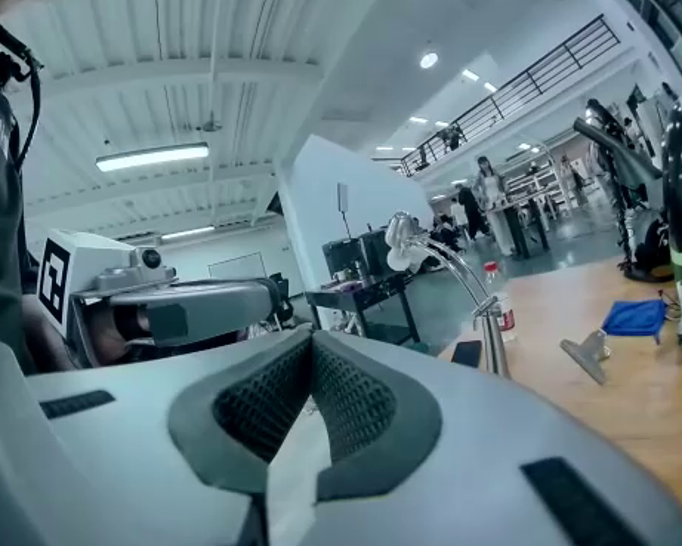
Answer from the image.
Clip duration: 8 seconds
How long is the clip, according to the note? 8 seconds
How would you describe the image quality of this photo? It is a bit soft and hazy, with a wide-angle distortion and a cool tint.
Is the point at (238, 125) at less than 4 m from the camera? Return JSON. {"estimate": true}
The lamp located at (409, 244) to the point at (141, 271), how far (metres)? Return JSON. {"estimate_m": 0.392}
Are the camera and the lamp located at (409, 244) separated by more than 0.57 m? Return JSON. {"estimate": false}
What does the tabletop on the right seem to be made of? It seems to be made of light-coloured wood or a wood-look laminate.
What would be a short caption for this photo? Gripper's view of a busy workshop
